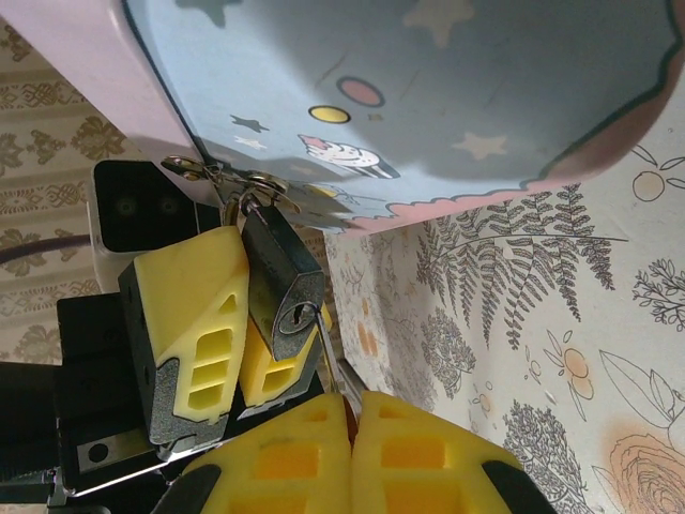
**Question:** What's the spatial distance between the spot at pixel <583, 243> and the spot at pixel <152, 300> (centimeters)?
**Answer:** 13.1 cm

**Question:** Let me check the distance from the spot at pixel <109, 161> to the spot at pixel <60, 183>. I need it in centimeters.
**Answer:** 52.5 cm

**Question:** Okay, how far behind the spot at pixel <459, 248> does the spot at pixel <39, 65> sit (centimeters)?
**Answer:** 37.0 cm

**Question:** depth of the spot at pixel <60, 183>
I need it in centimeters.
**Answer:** 59.5 cm

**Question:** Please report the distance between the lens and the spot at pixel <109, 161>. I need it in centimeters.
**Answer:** 17.7 cm

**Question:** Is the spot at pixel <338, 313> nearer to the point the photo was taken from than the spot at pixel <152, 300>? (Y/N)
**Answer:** N

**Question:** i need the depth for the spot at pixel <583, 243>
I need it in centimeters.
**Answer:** 13.0 cm

